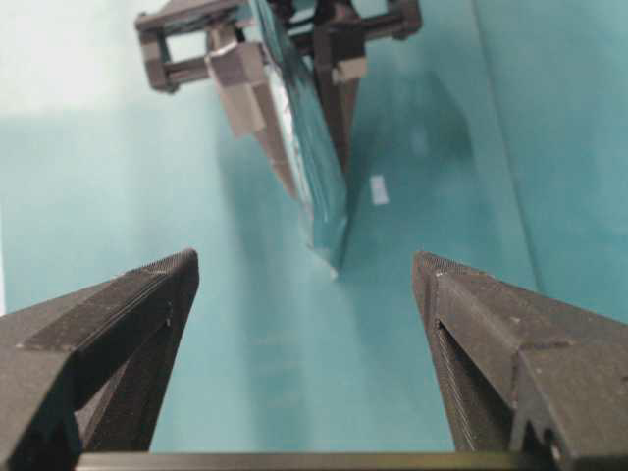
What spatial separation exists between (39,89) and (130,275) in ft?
1.154

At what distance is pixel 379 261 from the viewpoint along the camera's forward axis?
0.404 meters

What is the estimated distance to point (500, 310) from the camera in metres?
0.105

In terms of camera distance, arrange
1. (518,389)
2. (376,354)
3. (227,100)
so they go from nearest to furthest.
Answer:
(518,389) → (227,100) → (376,354)

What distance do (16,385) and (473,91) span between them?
0.388 m

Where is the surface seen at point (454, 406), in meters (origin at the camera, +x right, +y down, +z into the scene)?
(0.028, 0.031, 0.123)

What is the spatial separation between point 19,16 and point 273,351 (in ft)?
0.953

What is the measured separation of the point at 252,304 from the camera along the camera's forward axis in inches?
15.80

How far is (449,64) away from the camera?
1.393 feet

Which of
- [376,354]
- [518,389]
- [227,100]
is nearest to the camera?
[518,389]

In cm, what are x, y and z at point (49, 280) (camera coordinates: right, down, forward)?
(-16.7, 2.3, 40.8)

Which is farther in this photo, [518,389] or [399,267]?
[399,267]

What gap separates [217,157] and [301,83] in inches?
5.48

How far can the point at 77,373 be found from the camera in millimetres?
95

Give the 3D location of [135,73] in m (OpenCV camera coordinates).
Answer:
(-0.118, -0.116, 0.431)

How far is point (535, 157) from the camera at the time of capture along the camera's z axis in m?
0.412

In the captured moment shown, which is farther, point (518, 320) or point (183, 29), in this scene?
point (183, 29)

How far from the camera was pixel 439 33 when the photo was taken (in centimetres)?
42.8

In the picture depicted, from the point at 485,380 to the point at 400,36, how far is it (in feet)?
0.901

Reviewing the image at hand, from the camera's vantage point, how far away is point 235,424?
38.9 centimetres

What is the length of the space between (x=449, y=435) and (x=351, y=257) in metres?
0.123

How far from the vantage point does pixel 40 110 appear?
1.404ft

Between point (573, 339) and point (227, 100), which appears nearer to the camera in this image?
point (573, 339)
